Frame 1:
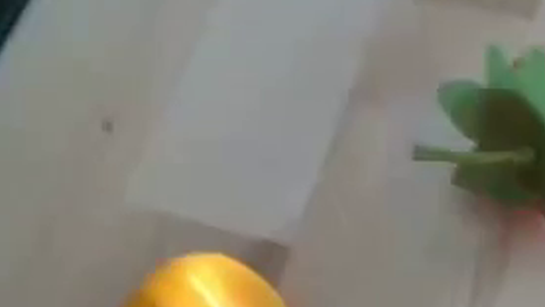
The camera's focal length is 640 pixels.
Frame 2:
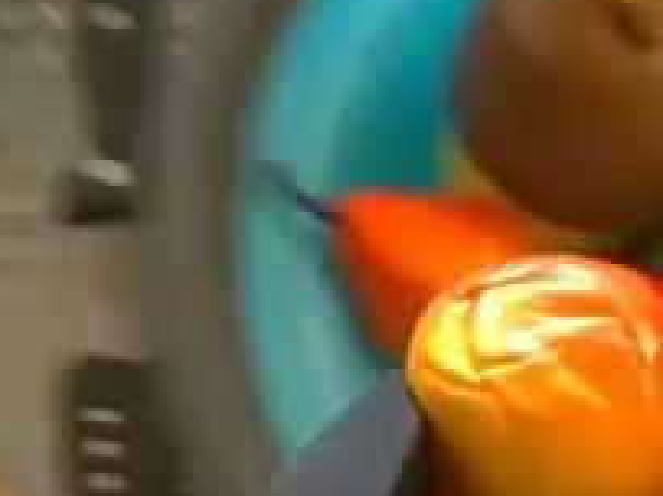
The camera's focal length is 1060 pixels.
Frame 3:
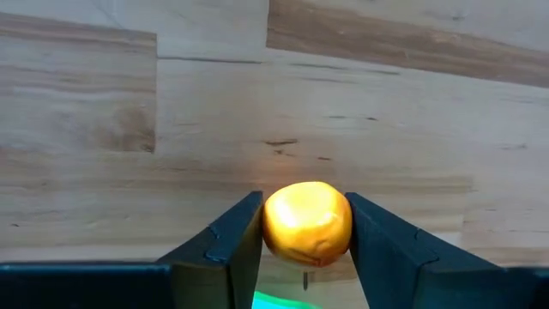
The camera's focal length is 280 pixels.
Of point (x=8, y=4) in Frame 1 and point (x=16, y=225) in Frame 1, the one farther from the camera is point (x=8, y=4) in Frame 1.
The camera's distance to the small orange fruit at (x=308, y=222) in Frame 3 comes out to 83 millimetres.
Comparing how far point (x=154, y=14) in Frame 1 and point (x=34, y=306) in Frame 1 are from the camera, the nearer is point (x=34, y=306) in Frame 1.
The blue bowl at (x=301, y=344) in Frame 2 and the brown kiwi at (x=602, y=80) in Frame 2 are 61 millimetres apart.
